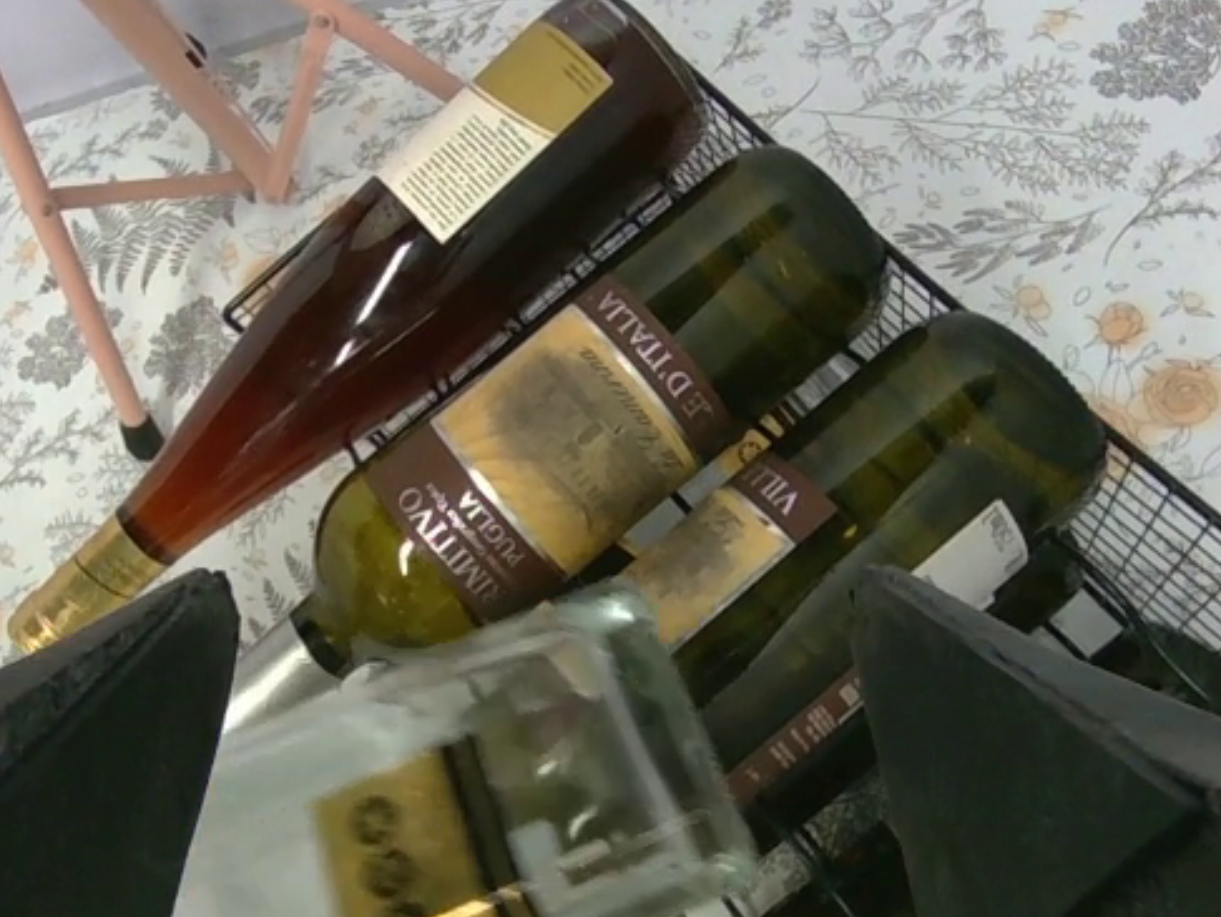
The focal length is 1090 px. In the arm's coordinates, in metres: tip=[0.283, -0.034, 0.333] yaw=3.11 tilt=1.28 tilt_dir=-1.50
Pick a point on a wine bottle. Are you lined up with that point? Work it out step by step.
Wine bottle: at (548, 146)
Where the gripper would land if lowered straight down: (661, 683)
Offset right in the image ≈ -0.049 m
Offset up in the image ≈ 0.198 m
Image right, in the arm's axes = (cos(yaw), sin(yaw)) = (cos(3.11), sin(3.11)) = (-1.000, 0.032)
Image up, in the arm's axes = (-sin(yaw), cos(yaw)) = (-0.032, -1.000)
Move = offset right × image right + offset up × image up = -0.049 × (-1.000, 0.032) + 0.198 × (-0.032, -1.000) = (0.043, -0.200) m
Target = tip + move = (0.283, -0.034) + (0.043, -0.200) = (0.326, -0.234) m
Length of the move = √(0.043² + (-0.200)²) = 0.205 m
Lined up (within 0.02 m)? 0.205 ≥ 0.02, so no
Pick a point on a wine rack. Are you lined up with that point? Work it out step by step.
Wine rack: at (1177, 574)
Where the gripper would land if lowered straight down: (661, 683)
Offset right in the image ≈ 0.151 m
Offset up in the image ≈ 0.078 m
Image right, in the arm's axes = (cos(yaw), sin(yaw)) = (cos(3.11), sin(3.11)) = (-1.000, 0.032)
Image up, in the arm's axes = (-sin(yaw), cos(yaw)) = (-0.032, -1.000)
Move = offset right × image right + offset up × image up = 0.151 × (-1.000, 0.032) + 0.078 × (-0.032, -1.000) = (-0.153, -0.073) m
Target = tip + move = (0.283, -0.034) + (-0.153, -0.073) = (0.130, -0.107) m
Length of the move = √((-0.153)² + (-0.073)²) = 0.170 m
Lined up (within 0.02 m)? 0.170 ≥ 0.02, so no
